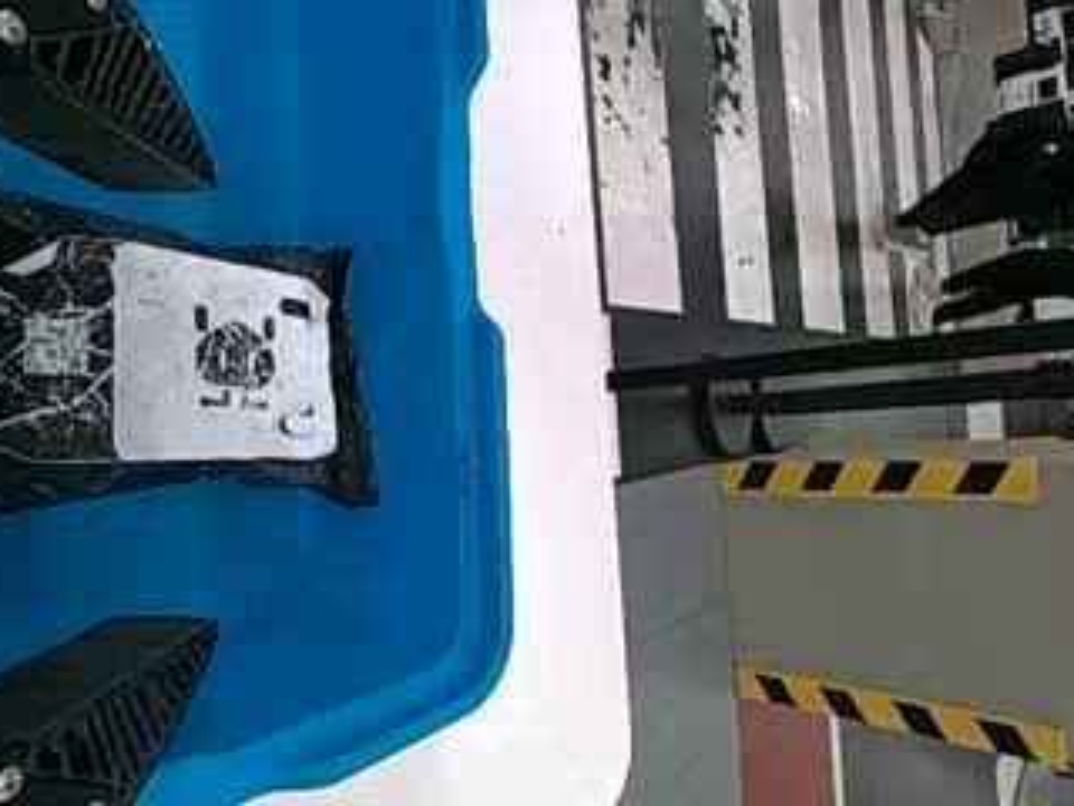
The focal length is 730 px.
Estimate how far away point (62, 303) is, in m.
0.173
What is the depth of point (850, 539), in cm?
197.6
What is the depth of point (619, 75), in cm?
196.5
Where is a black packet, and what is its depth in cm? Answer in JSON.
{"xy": [15, 431], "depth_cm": 16.5}
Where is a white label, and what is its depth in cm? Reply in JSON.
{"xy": [156, 347], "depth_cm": 18.4}
